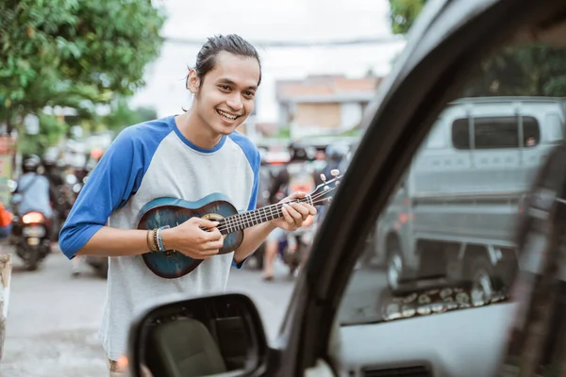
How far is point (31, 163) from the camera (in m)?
12.102
